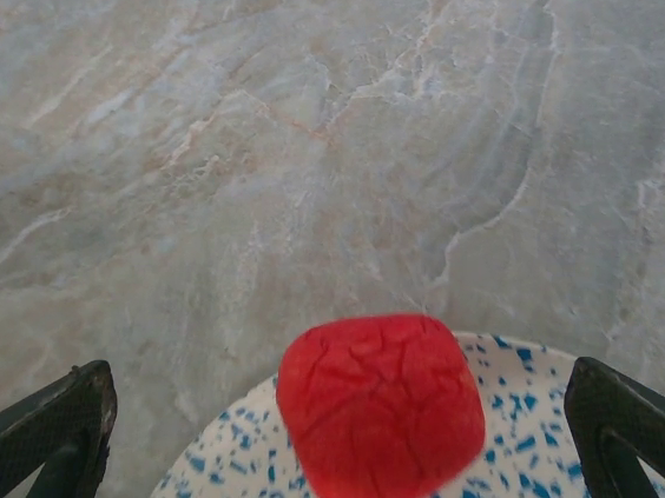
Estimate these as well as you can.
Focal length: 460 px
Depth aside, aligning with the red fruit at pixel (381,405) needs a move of 0.011 m right and 0.027 m down.
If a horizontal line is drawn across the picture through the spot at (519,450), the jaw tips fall above it.
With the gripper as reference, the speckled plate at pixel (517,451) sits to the right.
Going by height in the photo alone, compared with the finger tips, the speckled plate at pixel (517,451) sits lower.
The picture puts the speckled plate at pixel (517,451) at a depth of 0.159 m.
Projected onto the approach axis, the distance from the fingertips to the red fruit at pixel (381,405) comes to 0.019 m.
